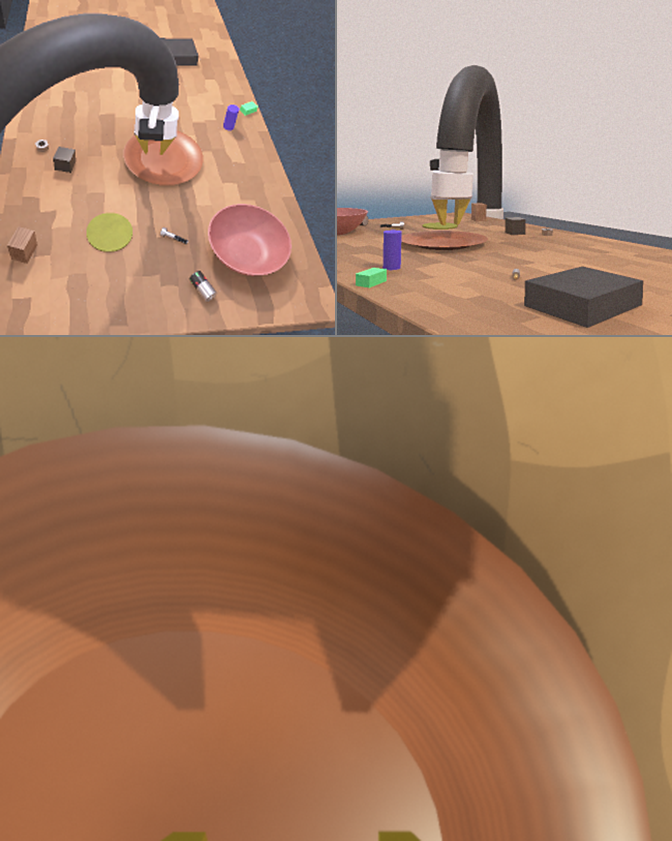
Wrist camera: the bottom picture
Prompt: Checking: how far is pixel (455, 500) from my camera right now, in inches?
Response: 5.8 in.

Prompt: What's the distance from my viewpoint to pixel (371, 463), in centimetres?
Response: 14.6 cm.

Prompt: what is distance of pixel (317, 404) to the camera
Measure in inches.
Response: 5.7 in.

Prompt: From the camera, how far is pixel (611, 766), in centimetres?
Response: 13.9 cm.

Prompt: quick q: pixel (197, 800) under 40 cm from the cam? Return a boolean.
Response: True

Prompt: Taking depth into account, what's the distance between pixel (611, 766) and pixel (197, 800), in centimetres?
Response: 8.3 cm.

